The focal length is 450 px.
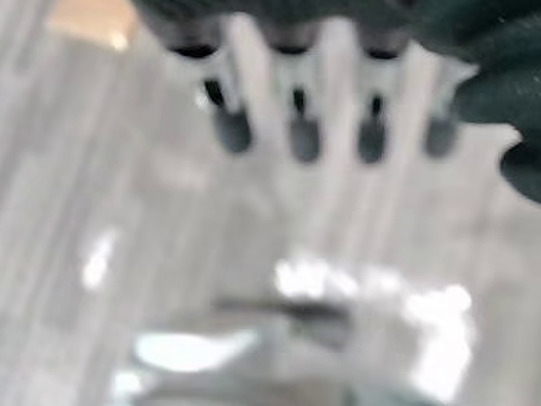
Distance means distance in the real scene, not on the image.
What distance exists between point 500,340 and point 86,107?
655mm

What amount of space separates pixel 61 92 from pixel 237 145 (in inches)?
24.59

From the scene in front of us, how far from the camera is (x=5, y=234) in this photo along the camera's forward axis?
67.3 centimetres

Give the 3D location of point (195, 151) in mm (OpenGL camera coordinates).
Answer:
(-101, 69, -643)

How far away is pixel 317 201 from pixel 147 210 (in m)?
0.235

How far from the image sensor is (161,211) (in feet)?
2.072

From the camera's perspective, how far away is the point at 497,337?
0.514 m

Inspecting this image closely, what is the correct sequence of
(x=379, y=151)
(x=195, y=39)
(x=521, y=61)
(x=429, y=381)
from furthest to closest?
1. (x=429, y=381)
2. (x=379, y=151)
3. (x=195, y=39)
4. (x=521, y=61)

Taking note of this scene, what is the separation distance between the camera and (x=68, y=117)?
0.701 metres

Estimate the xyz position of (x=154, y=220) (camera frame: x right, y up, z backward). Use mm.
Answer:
(-156, -27, -630)

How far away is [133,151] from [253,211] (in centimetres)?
19.8

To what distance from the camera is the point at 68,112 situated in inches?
27.68

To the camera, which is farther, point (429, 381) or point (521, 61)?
point (429, 381)

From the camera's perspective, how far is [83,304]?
2.048ft

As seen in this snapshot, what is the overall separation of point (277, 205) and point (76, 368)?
1.137 ft

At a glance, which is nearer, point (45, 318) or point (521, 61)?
point (521, 61)

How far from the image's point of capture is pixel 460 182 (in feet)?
1.838

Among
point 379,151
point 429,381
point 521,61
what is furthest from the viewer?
point 429,381

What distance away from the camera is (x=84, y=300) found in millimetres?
625

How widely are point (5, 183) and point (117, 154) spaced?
0.171 meters

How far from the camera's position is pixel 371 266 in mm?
557

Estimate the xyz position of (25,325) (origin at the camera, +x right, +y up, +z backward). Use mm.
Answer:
(-332, -170, -636)

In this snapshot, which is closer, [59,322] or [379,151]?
[379,151]
